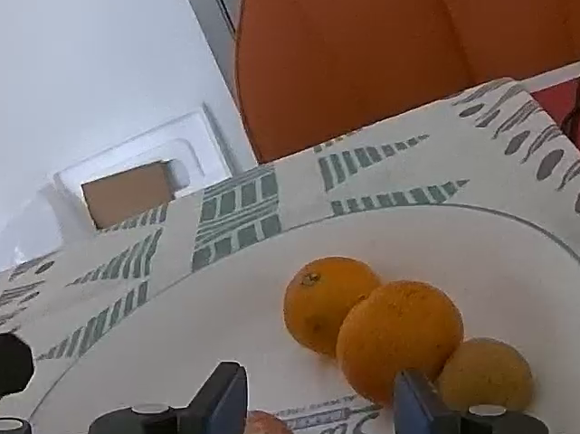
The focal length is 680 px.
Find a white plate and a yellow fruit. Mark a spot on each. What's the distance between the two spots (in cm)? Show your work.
White plate: pixel (521, 288), depth: about 20.7 cm
Yellow fruit: pixel (405, 325), depth: about 20.0 cm
Difference across the image: about 3.9 cm
Depth difference = 20.7 - 20.0 = 0.7 cm
Total distance = sqrt(difference across the image^2 + depth difference^2) = sqrt(3.9^2 + 0.7^2) = 4.0 cm
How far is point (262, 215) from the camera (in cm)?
40.3
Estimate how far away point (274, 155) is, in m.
0.650
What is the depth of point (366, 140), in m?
0.457
